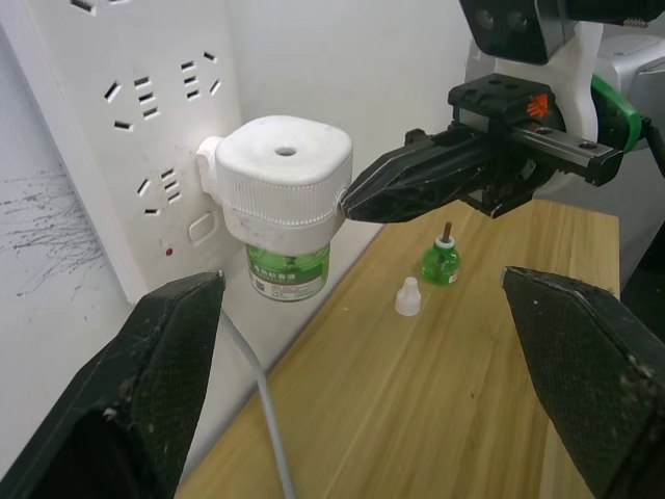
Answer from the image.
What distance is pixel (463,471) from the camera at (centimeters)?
31.1
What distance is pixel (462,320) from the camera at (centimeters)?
43.6
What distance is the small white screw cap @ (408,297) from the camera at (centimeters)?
43.9
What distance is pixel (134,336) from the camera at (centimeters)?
6.8
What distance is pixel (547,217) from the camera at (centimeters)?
59.6
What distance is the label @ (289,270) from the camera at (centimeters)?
20.6
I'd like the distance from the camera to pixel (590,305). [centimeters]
7.3
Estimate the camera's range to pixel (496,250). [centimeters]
53.2
